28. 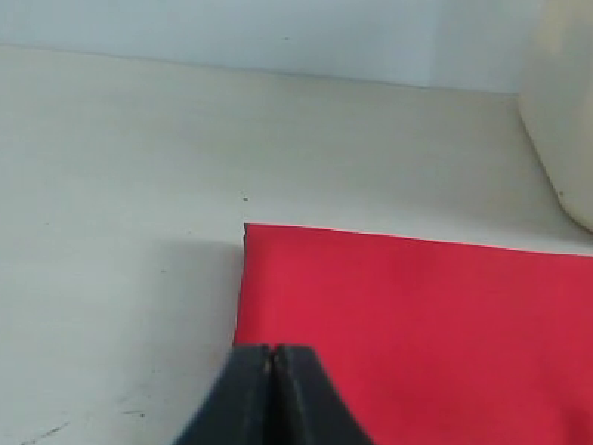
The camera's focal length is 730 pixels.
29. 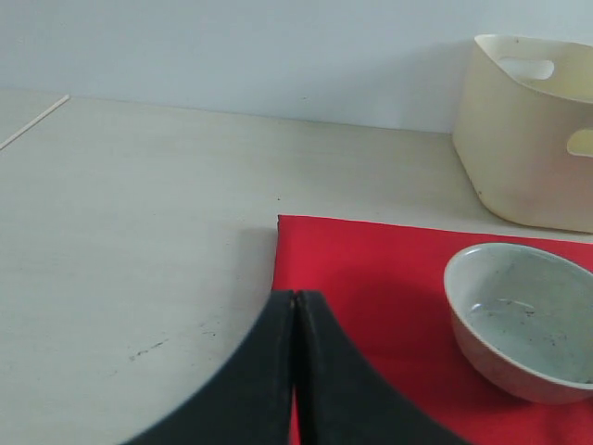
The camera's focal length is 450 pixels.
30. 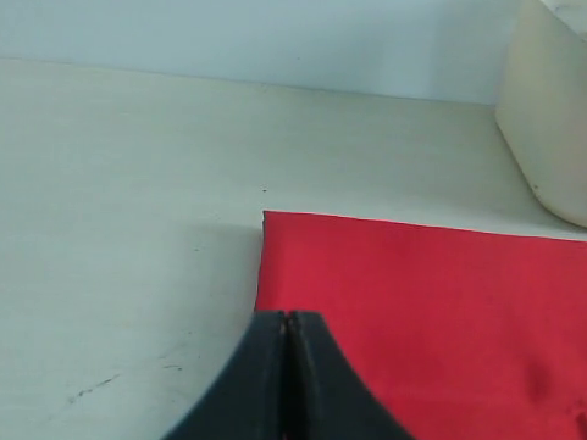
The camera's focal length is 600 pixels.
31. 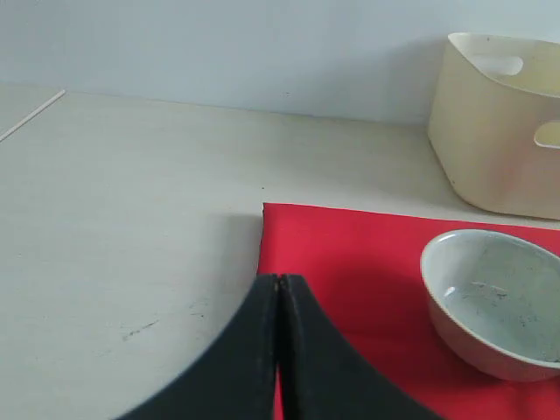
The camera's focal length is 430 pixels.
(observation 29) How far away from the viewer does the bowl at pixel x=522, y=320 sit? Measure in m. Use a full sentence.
The bowl at pixel x=522, y=320 lies at roughly 0.347 meters from the camera.
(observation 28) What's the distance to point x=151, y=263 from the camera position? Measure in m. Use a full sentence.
Seen from the camera, point x=151, y=263 lies at a depth of 0.432 meters.
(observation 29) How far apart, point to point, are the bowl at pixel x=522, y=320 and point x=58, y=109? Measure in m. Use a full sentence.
The segment joining the bowl at pixel x=522, y=320 and point x=58, y=109 has a length of 0.620 meters.
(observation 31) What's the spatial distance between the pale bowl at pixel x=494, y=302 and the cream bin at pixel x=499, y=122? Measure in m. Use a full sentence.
The distance separating the pale bowl at pixel x=494, y=302 and the cream bin at pixel x=499, y=122 is roughly 0.188 meters.
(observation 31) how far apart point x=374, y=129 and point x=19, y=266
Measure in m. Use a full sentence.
The direct distance between point x=374, y=129 and point x=19, y=266 works out to 0.494 meters.
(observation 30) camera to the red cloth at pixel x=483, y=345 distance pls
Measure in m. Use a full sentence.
The red cloth at pixel x=483, y=345 is at a depth of 0.355 meters.
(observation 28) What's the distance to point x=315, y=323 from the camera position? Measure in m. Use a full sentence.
Along the camera's viewing axis, point x=315, y=323 is 0.382 meters out.
